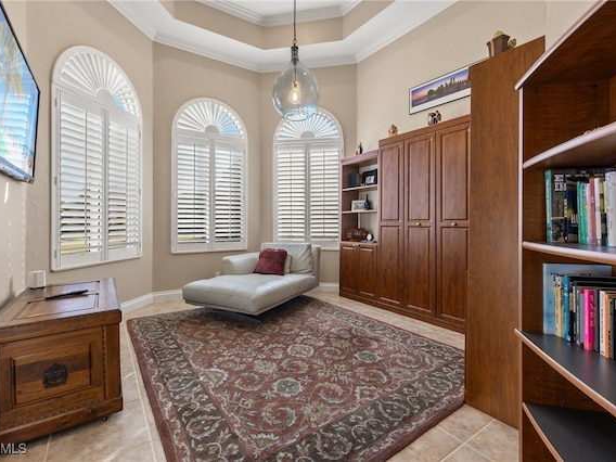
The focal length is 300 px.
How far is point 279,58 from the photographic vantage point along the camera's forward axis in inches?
189

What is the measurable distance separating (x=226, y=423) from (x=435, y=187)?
303 centimetres

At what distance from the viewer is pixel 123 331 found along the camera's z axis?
10.1ft

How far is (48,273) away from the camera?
285 cm

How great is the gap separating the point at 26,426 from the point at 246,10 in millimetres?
5049

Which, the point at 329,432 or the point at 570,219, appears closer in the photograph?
the point at 570,219

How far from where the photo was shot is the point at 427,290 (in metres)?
3.48

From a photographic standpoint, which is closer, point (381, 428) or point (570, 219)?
point (570, 219)

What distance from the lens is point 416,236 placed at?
3619mm

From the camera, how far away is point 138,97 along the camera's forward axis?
387 cm

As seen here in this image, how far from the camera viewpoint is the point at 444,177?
3365 millimetres

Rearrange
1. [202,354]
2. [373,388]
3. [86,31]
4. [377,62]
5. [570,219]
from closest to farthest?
[570,219], [373,388], [202,354], [86,31], [377,62]

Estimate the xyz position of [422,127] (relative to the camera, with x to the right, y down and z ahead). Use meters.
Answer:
(1.42, -1.29, 3.81)

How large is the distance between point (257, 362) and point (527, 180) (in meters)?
2.15

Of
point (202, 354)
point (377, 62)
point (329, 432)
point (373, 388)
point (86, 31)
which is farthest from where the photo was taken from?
point (377, 62)

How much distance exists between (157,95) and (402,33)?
3.48 m

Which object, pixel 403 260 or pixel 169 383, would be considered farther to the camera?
pixel 403 260

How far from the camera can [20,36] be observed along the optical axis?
7.79ft

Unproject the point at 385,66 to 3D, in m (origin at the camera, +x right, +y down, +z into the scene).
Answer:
(1.12, -2.39, 4.42)

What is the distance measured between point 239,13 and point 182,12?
0.82m

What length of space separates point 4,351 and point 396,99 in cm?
462

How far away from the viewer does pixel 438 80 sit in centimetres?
375

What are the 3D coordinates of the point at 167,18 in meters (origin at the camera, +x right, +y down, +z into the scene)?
(-1.81, -2.72, 3.82)
